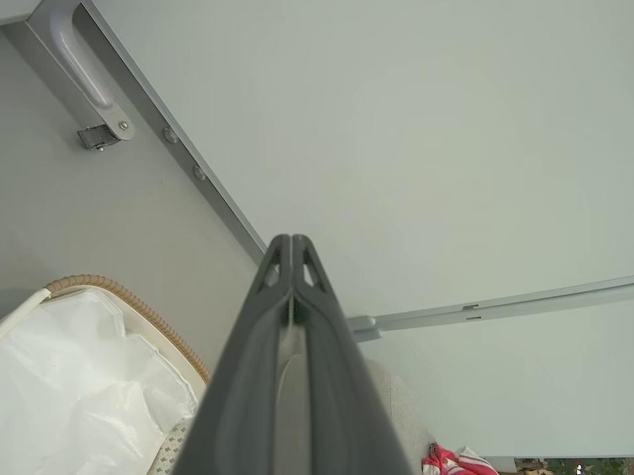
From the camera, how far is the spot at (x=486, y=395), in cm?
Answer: Depth: 110.0 centimetres.
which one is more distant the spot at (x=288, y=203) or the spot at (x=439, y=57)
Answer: The more distant is the spot at (x=288, y=203).
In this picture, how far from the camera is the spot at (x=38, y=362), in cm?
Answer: It's about 32.6 centimetres away.
